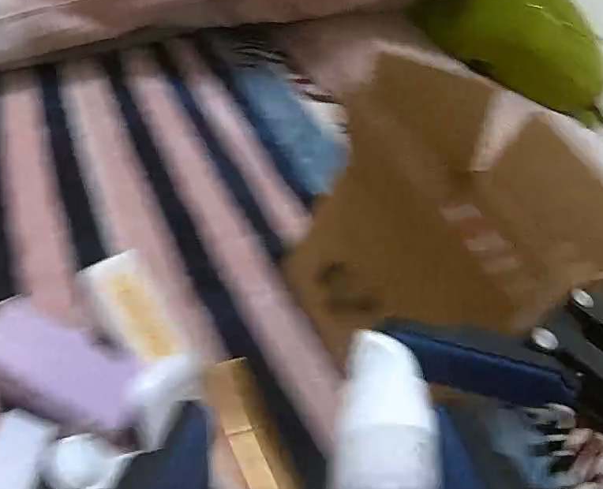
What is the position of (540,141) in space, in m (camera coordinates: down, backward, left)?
(-0.079, -0.322, -0.175)

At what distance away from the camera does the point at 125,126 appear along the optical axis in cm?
40.6

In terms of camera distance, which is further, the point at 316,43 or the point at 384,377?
the point at 316,43

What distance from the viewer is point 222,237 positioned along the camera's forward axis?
35.6 centimetres

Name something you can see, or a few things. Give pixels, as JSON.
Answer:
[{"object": "white bottle", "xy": [385, 451]}]

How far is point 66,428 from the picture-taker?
0.689 ft

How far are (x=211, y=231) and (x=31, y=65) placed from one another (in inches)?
11.11

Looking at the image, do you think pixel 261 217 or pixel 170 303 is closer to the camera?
pixel 170 303

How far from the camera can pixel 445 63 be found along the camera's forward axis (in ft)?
2.188

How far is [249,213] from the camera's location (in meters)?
0.388

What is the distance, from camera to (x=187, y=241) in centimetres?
33.9

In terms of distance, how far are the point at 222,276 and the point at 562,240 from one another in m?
0.242

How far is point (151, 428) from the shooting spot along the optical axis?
0.703 ft

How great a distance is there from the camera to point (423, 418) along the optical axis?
0.352 feet

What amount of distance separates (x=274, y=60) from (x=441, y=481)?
0.601m

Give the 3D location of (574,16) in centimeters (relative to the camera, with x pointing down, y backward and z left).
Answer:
(-37.0, -61.5, -42.2)

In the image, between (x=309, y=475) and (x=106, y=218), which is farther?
(x=106, y=218)

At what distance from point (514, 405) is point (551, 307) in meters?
0.043
